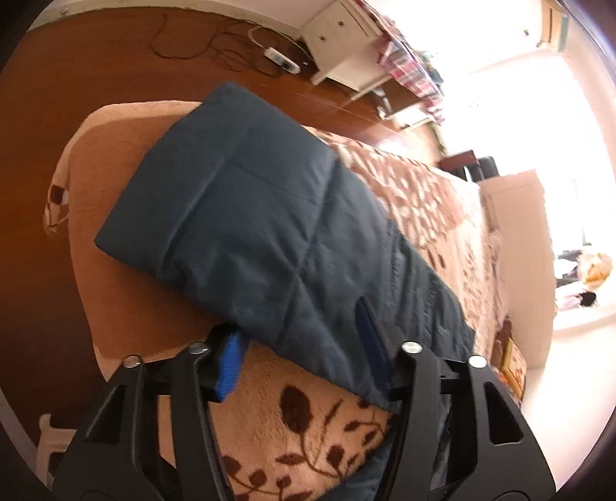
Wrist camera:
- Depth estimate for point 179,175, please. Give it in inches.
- 3.2 inches.
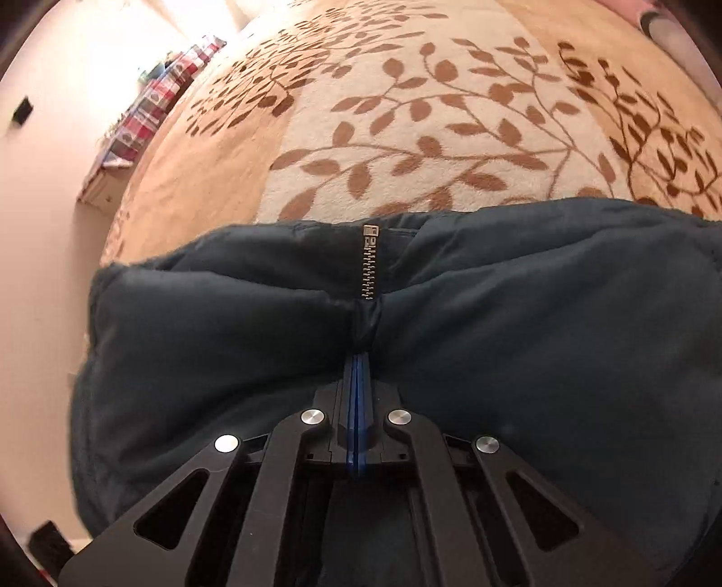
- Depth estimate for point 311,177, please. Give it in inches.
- 6.8 inches.
